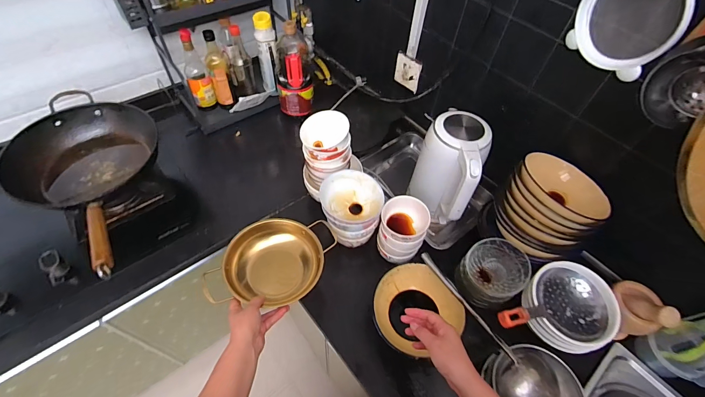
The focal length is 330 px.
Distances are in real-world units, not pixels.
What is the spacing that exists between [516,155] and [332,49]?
748 millimetres

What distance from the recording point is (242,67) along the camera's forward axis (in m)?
1.090

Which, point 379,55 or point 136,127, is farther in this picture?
point 379,55

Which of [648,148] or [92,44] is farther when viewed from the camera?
[92,44]

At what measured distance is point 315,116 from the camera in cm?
78.4

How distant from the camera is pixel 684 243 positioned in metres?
0.652

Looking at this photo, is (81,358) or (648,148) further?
(81,358)

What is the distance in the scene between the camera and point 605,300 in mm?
672

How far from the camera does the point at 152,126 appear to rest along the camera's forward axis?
2.742 feet

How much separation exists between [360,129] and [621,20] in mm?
682

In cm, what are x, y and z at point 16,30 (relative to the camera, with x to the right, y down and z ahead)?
(-85.2, -42.7, 83.4)

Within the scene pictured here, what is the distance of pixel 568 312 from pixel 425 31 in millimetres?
745

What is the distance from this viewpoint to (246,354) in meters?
0.479

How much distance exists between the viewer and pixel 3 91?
85.4 cm

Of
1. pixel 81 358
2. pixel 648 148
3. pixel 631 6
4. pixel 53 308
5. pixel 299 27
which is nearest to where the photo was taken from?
pixel 631 6

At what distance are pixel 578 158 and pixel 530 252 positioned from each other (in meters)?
0.238

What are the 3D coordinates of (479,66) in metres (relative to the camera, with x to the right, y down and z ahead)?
(0.303, -0.313, 0.780)

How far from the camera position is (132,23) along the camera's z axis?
84.4 cm

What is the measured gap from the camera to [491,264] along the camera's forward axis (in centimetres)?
74.2

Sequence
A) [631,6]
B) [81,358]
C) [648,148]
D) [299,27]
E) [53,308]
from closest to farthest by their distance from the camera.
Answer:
[631,6], [648,148], [53,308], [81,358], [299,27]

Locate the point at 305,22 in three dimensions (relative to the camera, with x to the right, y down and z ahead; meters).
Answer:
(-0.158, -0.588, 1.100)

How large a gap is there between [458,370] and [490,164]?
588 mm

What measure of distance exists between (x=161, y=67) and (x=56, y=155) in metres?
0.386
